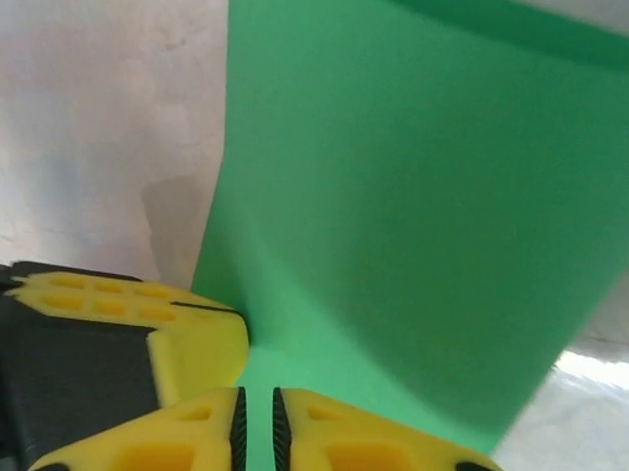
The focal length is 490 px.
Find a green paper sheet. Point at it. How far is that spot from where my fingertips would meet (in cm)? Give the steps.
Where the fingertips would meet: pixel (259, 412), depth ≈ 9.3 cm
Green paper sheet: pixel (436, 195), depth ≈ 9.9 cm
Forward = object depth - fingertip depth = 9.9 - 9.3 = 0.6 cm
Right of the fingertips ≈ 3.6 cm
Down from the fingertips ≈ -4.2 cm
Distance = √(forward² + right² + down²) = √(0.6² + 3.6² + (-4.2)²) = 5.6 cm
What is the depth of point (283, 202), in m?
0.125
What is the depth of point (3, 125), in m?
0.201
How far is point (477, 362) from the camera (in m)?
0.106
